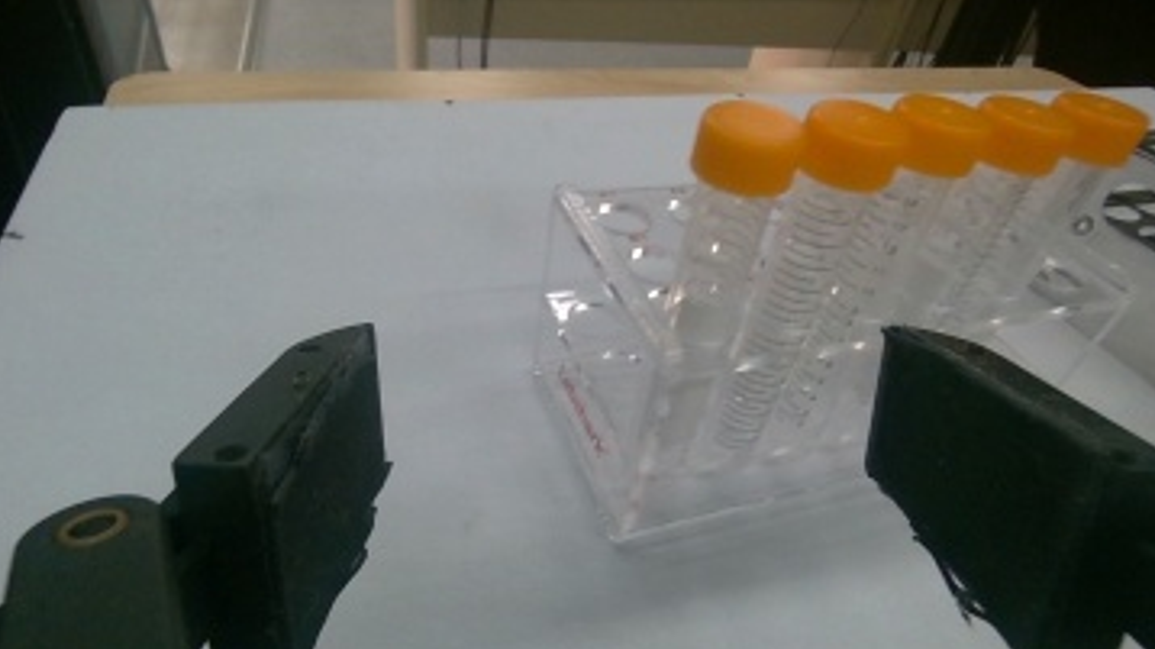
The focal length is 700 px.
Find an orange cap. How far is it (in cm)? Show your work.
Location: (746, 150)
Edges: (697, 136), (797, 161)
Apparent size = √((797 − 697)² + (161 − 136)²) = 103 px
Actual size ≈ 2.0 cm
Depth = focal length × actual size / apparent size = 700 × 2.0 / 103 = 13.6 cm
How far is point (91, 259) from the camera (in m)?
0.273
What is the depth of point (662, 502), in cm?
21.6
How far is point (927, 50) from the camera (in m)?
1.693
